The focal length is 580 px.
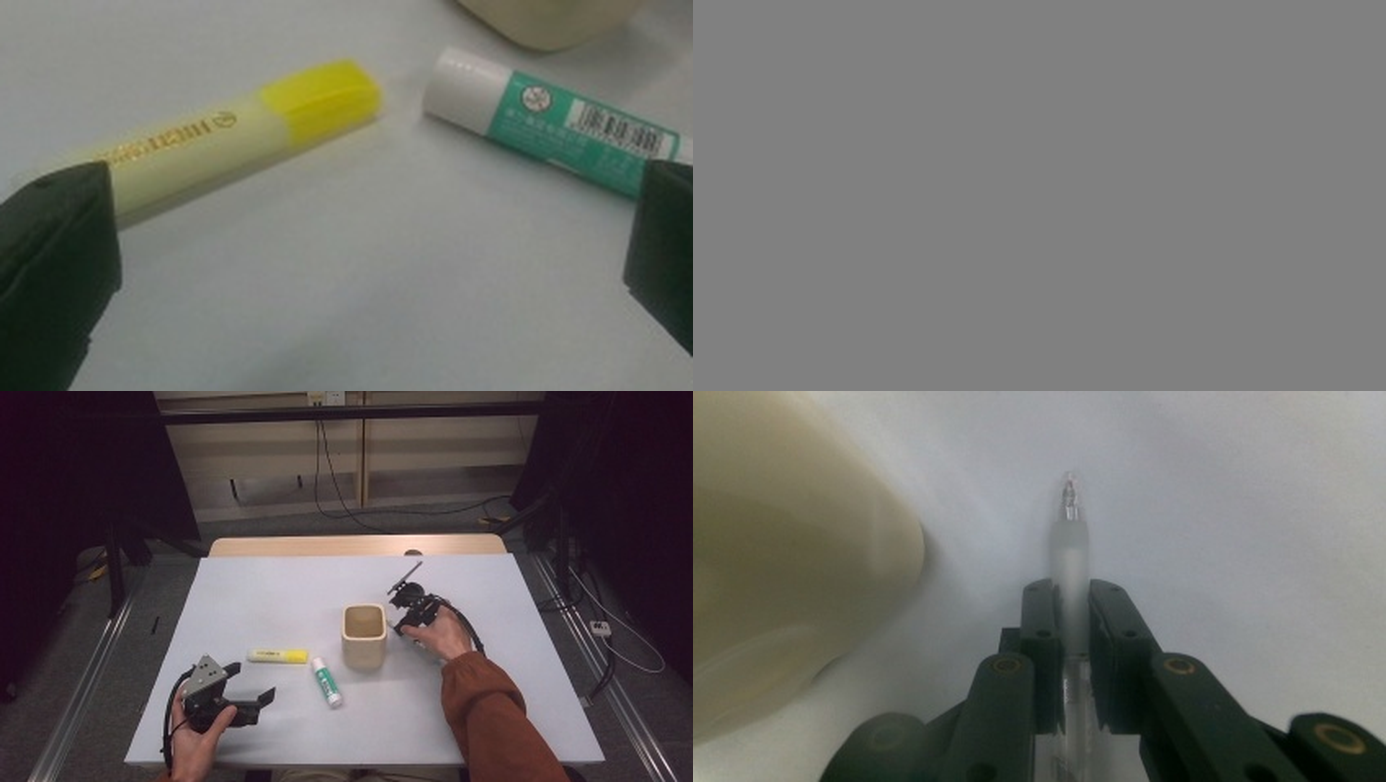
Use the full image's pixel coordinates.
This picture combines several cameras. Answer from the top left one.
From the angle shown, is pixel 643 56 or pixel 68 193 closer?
pixel 68 193

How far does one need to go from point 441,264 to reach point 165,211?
8.6cm

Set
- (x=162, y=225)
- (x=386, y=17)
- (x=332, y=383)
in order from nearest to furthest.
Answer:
(x=332, y=383), (x=162, y=225), (x=386, y=17)

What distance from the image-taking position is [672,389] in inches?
6.41

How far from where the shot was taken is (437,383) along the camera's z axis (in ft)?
0.505

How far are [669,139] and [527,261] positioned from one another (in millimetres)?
63

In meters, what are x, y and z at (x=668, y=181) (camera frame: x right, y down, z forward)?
(0.048, -0.002, 0.088)

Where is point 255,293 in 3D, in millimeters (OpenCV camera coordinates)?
(-25, 27, 162)

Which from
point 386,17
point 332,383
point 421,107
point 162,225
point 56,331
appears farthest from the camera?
point 386,17

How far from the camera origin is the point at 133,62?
0.707 feet

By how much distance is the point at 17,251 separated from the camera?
0.208ft

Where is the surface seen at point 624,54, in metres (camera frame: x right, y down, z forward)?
(0.126, -0.064, 0.263)

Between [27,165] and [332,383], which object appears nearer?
[332,383]

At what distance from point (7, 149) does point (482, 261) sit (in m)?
0.156

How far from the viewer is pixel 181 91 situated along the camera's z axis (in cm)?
20.9

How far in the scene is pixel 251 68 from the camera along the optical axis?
22.2 cm

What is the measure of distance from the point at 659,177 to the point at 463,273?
0.300 ft

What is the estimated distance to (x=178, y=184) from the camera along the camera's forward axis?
0.176 m

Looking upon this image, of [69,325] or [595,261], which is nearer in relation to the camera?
[69,325]

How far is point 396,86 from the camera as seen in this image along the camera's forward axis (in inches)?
8.94

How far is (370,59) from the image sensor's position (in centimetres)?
23.5

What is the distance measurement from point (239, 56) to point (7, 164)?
3.66 inches

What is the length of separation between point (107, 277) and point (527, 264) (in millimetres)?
134
